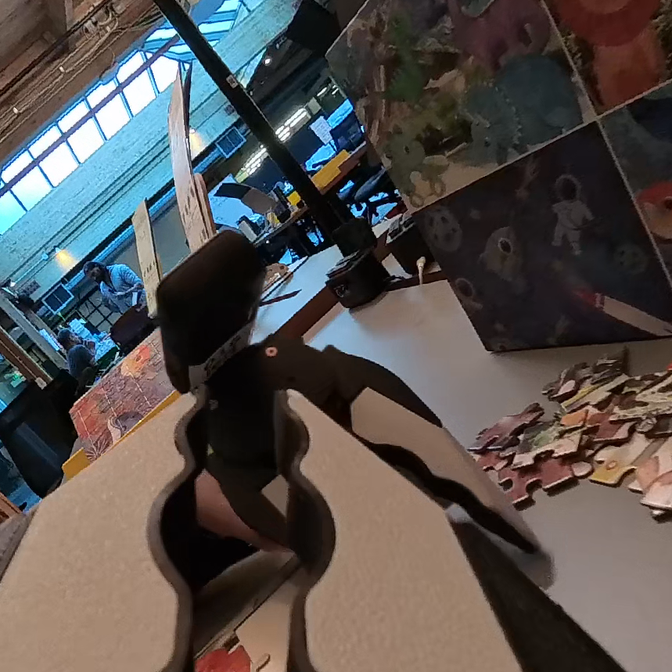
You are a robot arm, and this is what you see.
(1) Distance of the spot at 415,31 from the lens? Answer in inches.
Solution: 14.4
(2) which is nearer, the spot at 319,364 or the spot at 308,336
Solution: spot at 319,364
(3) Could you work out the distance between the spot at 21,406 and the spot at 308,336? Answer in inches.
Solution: 91.3
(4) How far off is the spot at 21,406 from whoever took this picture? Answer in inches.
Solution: 107.0
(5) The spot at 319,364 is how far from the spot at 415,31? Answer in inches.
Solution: 7.0
